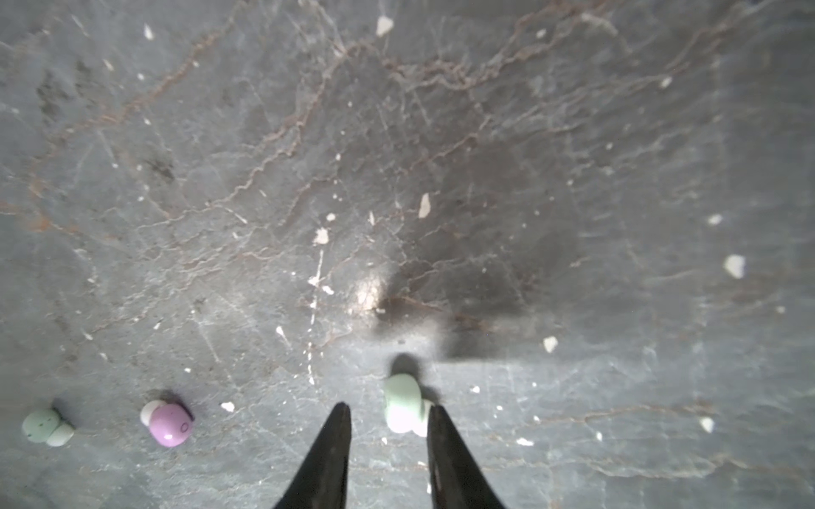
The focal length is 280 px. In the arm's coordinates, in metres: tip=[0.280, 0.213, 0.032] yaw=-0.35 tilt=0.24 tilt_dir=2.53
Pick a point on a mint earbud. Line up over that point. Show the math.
Mint earbud: at (401, 405)
Spot straight below the gripper: (400, 365)
Gap right in the picture ≈ 0.002 m
Gap up in the picture ≈ -0.011 m
Picture right, in the arm's axes = (cos(yaw), sin(yaw)) = (cos(-0.35), sin(-0.35)) = (0.939, -0.343)
Picture up, in the arm's axes = (-sin(yaw), cos(yaw)) = (0.343, 0.939)
Move = gap right × picture right + gap up × picture up = 0.002 × (0.939, -0.343) + (-0.011) × (0.343, 0.939) = (-0.002, -0.011) m
Target = tip + move = (0.280, 0.213) + (-0.002, -0.011) = (0.278, 0.202) m
Distance to move = √((-0.002)² + (-0.011)²) = 0.011 m
Lined up before moving (within 0.02 m)? 0.011 < 0.02, so yes
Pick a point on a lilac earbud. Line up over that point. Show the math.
Lilac earbud: at (170, 425)
Spot straight below the gripper: (400, 365)
Gap right in the picture ≈ -0.119 m
Gap up in the picture ≈ -0.053 m
Picture right, in the arm's axes = (cos(yaw), sin(yaw)) = (cos(-0.35), sin(-0.35)) = (0.939, -0.343)
Picture up, in the arm's axes = (-sin(yaw), cos(yaw)) = (0.343, 0.939)
Move = gap right × picture right + gap up × picture up = -0.119 × (0.939, -0.343) + (-0.053) × (0.343, 0.939) = (-0.130, -0.009) m
Target = tip + move = (0.280, 0.213) + (-0.130, -0.009) = (0.150, 0.204) m
Distance to move = √((-0.130)² + (-0.009)²) = 0.130 m
Lined up before moving (within 0.02 m)? 0.130 ≥ 0.02, so no
